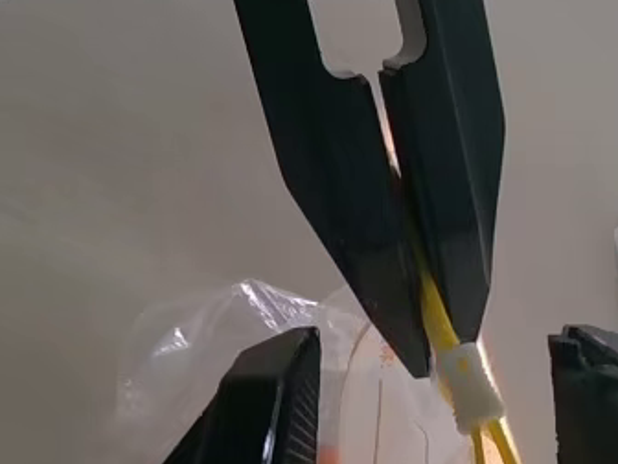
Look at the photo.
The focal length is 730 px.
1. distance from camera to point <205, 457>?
6.9 centimetres
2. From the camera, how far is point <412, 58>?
10.2 centimetres
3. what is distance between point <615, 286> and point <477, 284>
42.0 centimetres
